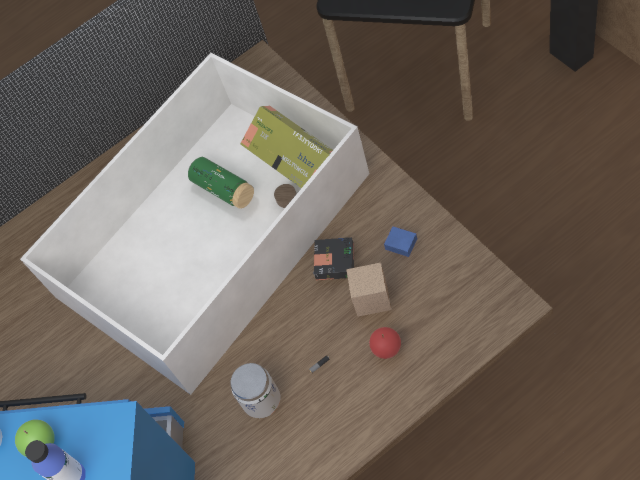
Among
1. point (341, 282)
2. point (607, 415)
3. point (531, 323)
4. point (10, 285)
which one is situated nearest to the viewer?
point (531, 323)

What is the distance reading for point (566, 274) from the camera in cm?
272.7

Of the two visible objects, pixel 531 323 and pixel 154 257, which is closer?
pixel 531 323

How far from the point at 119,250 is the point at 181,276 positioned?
0.165 meters

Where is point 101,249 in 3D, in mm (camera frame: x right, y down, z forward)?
(-474, 21, 2135)

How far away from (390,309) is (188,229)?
48.7 cm

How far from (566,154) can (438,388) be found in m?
1.310

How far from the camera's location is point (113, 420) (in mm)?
1570

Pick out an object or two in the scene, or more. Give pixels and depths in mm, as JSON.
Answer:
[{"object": "box", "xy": [333, 258], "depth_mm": 1986}, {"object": "block", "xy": [400, 241], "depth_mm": 1983}]

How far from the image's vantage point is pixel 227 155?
2199mm

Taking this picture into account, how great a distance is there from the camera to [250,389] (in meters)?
1.797

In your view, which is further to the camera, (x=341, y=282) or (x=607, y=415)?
(x=607, y=415)

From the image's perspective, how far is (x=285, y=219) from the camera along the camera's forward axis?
74.91 inches

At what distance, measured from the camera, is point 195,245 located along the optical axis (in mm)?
2095

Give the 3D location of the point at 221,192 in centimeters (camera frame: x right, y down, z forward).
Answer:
(-20.9, -10.1, 209.1)

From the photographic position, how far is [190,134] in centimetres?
220.1

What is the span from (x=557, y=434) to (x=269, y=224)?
98.4 centimetres

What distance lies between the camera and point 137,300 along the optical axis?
2053 millimetres
